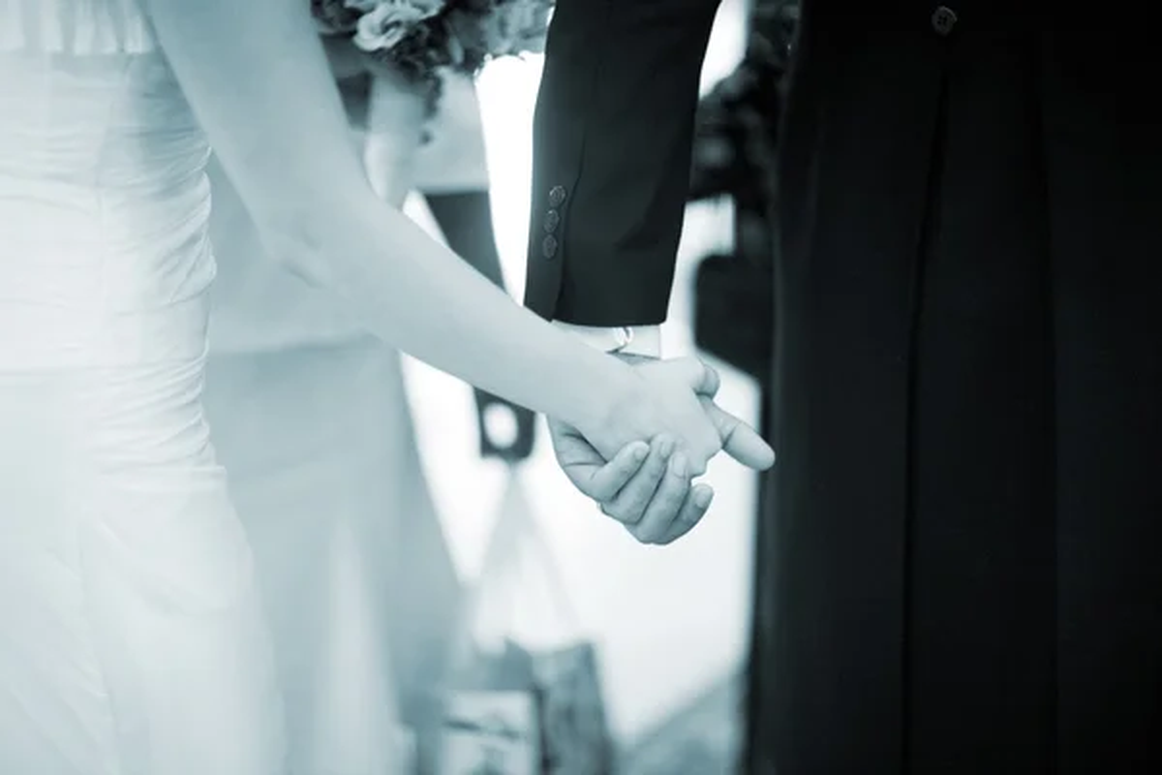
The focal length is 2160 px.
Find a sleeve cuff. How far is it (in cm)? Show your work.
Pixel: (620, 338)
Opposite edges: (554, 324), (661, 343)
Size in the image = √((661 − 554)² + (343 − 324)²) = 109 px
Physical size ≈ 7.8 cm
Distance = focal length × physical size ÷ size in the image = 2160 × 7.8 ÷ 109 = 154.6 cm
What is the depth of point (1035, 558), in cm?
147.9
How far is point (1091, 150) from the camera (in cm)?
138.5
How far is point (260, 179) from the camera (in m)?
1.461
